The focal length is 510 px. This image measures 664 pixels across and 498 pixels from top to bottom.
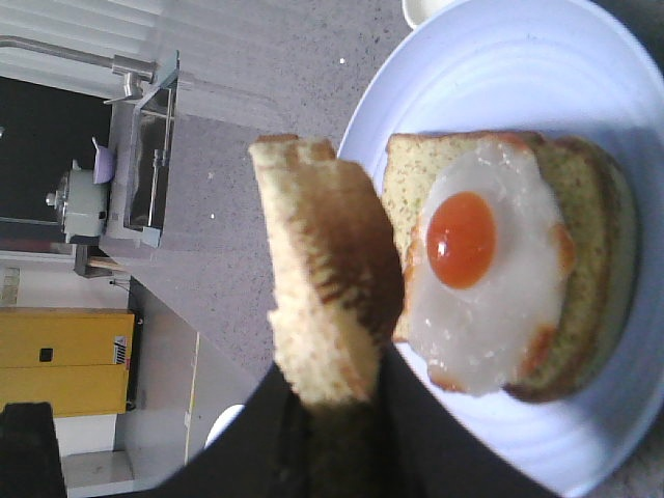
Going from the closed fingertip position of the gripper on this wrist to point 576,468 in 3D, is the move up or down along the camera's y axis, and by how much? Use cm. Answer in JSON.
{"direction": "down", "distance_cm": 5.1}

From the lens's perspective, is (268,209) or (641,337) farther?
(641,337)

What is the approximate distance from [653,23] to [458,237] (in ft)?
0.344

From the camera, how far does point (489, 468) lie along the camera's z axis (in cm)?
6.6

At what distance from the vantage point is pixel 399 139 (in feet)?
0.893

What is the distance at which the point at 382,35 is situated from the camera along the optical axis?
1.122 ft

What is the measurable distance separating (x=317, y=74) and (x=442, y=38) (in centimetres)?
18.3

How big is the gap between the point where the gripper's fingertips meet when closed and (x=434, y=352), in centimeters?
10.7

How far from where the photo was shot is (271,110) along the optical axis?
0.498 meters

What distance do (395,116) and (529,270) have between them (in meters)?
0.144

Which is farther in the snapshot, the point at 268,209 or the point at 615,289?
the point at 615,289

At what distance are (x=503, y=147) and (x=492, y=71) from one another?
2.61 inches

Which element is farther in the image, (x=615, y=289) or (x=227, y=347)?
(x=227, y=347)

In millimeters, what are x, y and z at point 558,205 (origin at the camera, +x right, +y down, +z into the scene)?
(83, -11, 186)

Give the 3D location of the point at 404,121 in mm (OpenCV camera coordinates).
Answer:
(45, -68, 304)

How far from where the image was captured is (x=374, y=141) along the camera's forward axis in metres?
0.307

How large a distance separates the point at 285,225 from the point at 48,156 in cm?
189.5

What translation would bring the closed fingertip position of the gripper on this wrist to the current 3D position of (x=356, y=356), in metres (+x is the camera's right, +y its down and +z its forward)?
(0.001, -0.013, -0.035)

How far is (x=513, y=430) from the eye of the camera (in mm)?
215

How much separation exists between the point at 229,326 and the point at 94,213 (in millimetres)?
1381

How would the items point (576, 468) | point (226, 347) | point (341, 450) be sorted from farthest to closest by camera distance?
point (226, 347)
point (576, 468)
point (341, 450)

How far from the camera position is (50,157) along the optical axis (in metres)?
1.721

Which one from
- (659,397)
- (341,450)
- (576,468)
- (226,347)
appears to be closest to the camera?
(341,450)

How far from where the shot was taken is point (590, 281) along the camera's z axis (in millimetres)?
178

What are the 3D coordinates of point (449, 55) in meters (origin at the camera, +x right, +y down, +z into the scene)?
(0.060, -0.091, 0.257)

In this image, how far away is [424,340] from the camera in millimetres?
219

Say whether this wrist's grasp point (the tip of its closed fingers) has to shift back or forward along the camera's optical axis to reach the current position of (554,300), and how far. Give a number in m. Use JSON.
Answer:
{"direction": "forward", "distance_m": 0.065}
